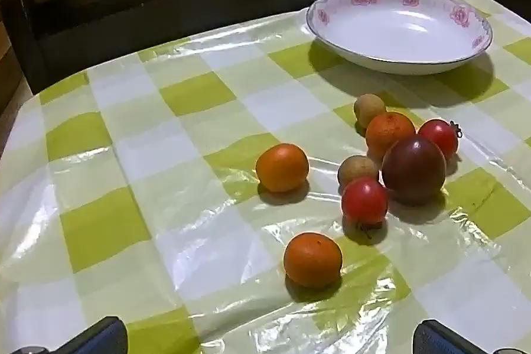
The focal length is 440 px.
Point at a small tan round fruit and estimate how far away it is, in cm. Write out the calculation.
Pixel: (357, 165)
Endpoints: (337, 173), (376, 165)
Apparent size = √((376 − 337)² + (173 − 165)²) = 40 px
Actual size ≈ 2.5 cm
Distance from the camera = focal length × actual size / apparent size = 440 × 2.5 / 40 = 27.5 cm
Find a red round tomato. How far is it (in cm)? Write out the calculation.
Pixel: (363, 197)
Endpoints: (364, 177), (364, 225)
Apparent size = 225 − 177 = 48 px
Actual size ≈ 2.8 cm
Distance from the camera = focal length × actual size / apparent size = 440 × 2.8 / 48 = 25.7 cm
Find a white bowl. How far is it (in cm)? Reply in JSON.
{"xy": [393, 29], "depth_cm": 41.3}
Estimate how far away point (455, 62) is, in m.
0.319
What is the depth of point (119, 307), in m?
0.228
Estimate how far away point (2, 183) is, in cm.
31.4
